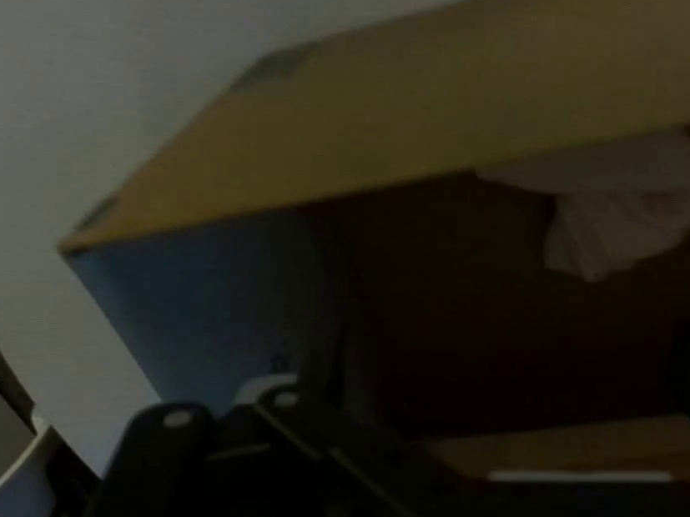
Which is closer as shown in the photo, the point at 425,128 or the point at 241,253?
the point at 425,128

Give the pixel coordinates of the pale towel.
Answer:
(650, 195)

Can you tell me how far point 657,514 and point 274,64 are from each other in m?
0.382

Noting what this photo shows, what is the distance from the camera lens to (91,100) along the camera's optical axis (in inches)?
20.37

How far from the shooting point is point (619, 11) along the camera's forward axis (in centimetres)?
27.6

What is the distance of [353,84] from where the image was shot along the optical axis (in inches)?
12.08

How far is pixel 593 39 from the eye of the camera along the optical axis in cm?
25.1

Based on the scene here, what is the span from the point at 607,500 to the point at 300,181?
0.506 feet

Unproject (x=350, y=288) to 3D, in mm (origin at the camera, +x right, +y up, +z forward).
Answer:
(5, -24, 501)

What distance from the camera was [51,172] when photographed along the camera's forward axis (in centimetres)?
56.8

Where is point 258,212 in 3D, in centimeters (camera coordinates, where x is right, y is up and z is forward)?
(-2.9, 1.6, 21.2)

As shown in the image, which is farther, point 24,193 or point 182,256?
point 24,193

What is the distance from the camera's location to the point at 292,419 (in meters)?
0.111

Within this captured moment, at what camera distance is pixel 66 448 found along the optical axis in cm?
92.3

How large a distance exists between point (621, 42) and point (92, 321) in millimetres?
594

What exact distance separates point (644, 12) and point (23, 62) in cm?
46.4

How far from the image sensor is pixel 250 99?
35.1 cm
